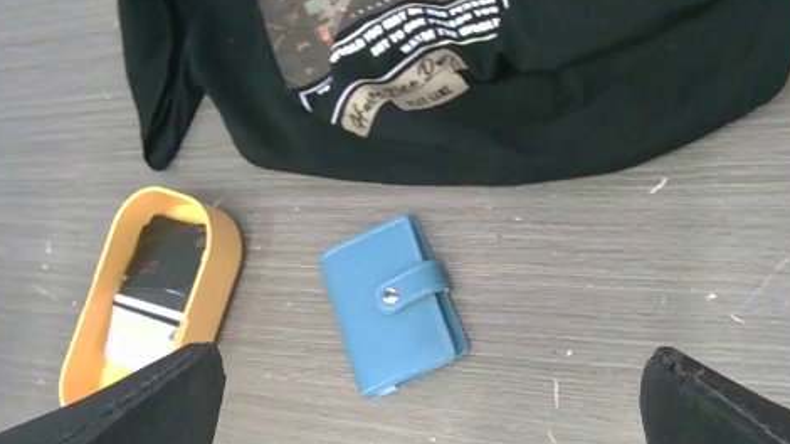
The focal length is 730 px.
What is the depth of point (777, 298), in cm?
39.1
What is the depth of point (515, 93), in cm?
46.1
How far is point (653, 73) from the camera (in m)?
0.406
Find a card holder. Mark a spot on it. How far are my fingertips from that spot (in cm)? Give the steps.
Where the fingertips would meet: at (425, 358), depth ≈ 14.9 cm
Card holder: at (387, 281), depth ≈ 47.1 cm
Forward = object depth − fingertip depth = 47.1 − 14.9 = 32.2 cm
Right of the fingertips ≈ -3.1 cm
Down from the fingertips ≈ -1.0 cm
Straight-line distance = √(forward² + right² + down²) = √(32.2² + (-3.1)² + (-1.0)²) = 32.4 cm
